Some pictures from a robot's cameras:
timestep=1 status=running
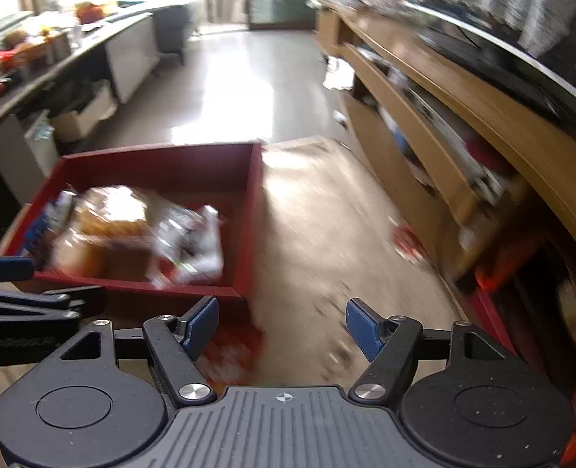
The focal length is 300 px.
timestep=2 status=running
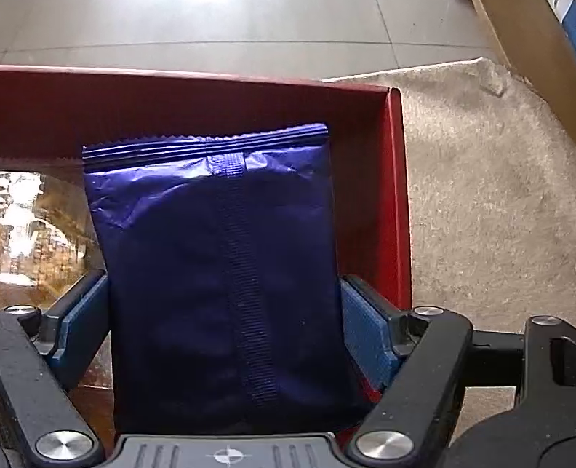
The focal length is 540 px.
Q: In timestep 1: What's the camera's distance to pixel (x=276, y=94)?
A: 1108 millimetres.
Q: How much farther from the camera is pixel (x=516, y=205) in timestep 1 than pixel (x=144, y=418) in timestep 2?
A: 158 millimetres.
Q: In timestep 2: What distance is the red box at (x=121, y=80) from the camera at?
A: 202 millimetres.
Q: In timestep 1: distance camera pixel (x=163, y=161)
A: 307 millimetres.
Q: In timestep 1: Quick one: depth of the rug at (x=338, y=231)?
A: 302 millimetres.
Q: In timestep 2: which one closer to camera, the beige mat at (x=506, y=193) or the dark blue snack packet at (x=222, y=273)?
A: The dark blue snack packet.
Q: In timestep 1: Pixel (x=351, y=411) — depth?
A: 51 millimetres.
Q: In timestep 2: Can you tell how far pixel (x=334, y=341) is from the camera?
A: 130 millimetres.
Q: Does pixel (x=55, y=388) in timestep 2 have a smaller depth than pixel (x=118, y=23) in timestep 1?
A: Yes.
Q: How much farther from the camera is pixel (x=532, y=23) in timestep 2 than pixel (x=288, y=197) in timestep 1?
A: 249 millimetres.
